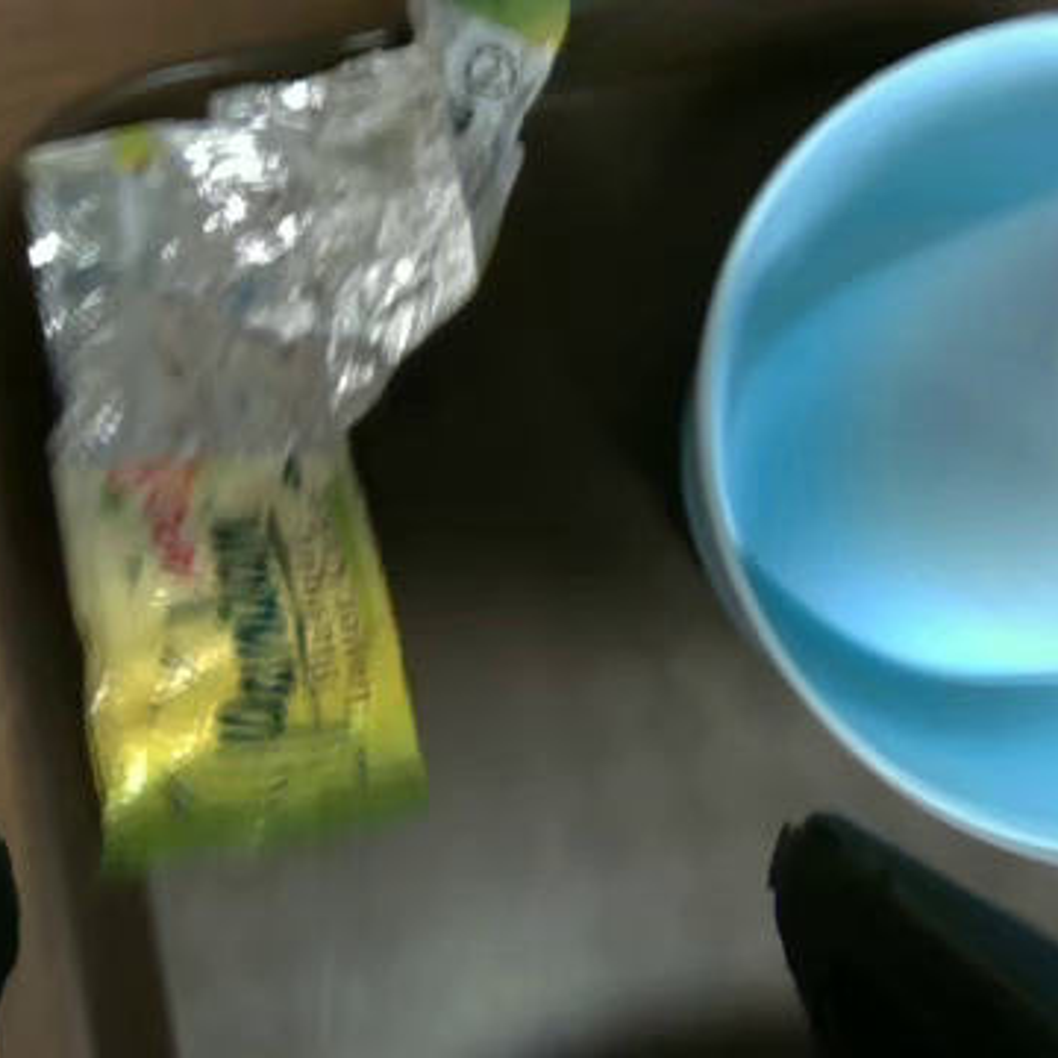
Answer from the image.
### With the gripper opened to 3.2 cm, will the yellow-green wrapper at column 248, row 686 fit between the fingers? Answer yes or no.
No

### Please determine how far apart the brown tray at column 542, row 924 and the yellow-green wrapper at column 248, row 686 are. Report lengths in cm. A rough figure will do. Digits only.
7

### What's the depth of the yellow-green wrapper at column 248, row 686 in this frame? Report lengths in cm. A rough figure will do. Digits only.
17

